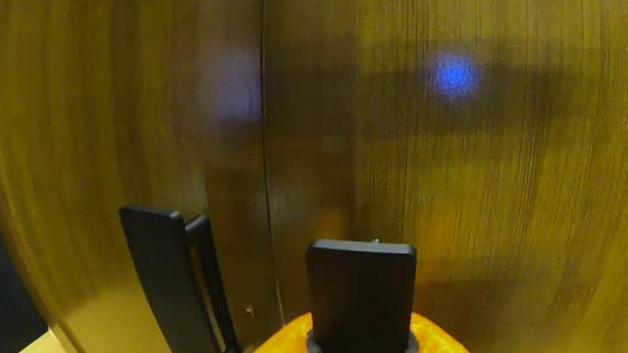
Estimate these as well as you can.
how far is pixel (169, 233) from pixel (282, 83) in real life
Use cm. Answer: About 7 cm
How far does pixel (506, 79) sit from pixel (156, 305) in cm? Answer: About 17 cm
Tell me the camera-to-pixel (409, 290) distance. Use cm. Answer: About 11 cm
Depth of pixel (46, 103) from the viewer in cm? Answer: About 16 cm
